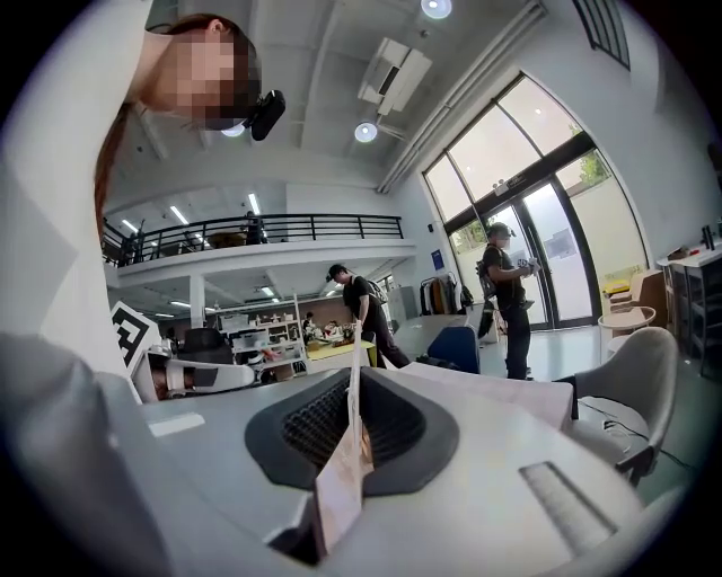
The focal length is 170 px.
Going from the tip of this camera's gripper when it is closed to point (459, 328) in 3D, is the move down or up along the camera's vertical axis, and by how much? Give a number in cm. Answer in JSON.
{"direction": "down", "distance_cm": 26.6}

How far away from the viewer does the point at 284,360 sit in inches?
124.14

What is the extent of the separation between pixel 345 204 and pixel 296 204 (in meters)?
1.386

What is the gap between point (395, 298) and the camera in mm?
5028

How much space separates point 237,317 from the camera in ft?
9.881

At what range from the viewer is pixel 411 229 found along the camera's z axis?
4.649 m

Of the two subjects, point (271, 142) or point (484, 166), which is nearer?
point (484, 166)

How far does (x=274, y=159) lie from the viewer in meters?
3.913

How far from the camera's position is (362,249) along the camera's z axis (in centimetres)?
406.0

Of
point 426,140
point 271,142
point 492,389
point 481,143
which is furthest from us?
point 271,142

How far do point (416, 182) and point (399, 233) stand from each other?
1569 millimetres

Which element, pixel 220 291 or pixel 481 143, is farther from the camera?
pixel 220 291

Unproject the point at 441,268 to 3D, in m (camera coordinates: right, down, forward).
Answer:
(1.967, -0.375, 3.832)

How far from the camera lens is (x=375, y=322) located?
6.401 ft

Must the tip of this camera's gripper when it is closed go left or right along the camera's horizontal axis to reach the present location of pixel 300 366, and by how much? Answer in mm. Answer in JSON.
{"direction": "left", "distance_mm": 1466}

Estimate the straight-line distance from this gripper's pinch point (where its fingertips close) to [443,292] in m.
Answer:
3.804

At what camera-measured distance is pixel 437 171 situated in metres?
3.801

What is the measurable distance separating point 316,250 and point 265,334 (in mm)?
2135

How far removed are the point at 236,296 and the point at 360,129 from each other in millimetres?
6362

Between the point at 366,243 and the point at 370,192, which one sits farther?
the point at 370,192

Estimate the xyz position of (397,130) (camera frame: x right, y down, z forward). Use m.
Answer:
(0.986, -3.991, 3.445)

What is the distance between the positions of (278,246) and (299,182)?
88.60 inches

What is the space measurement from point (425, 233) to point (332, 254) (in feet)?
8.088

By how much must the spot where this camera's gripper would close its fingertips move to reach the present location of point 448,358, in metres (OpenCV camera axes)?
(0.618, 0.460, 0.931)

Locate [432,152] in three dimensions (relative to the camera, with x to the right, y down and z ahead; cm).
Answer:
(185.0, -333.8, 347.5)

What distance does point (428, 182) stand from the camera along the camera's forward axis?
410.6 centimetres

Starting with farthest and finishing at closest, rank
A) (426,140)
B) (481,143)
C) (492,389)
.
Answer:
(426,140) > (481,143) > (492,389)
